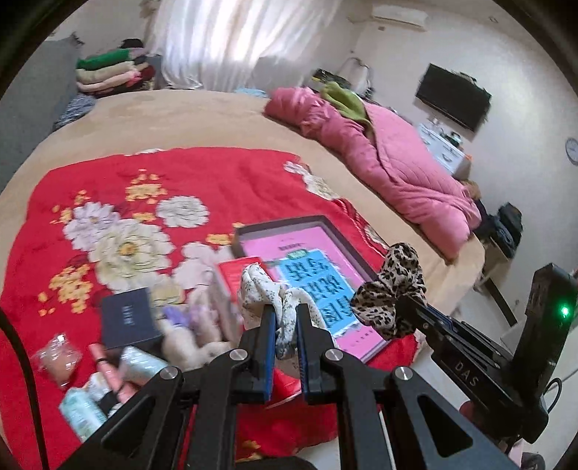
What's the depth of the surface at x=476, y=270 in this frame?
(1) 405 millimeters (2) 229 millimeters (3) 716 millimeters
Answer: 3
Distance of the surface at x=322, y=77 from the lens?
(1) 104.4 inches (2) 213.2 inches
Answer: 1
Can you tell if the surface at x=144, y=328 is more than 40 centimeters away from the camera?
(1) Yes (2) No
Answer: 2
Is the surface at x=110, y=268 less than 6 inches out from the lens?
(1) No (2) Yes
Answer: 1
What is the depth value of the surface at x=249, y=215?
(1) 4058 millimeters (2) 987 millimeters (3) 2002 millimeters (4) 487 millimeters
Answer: 4
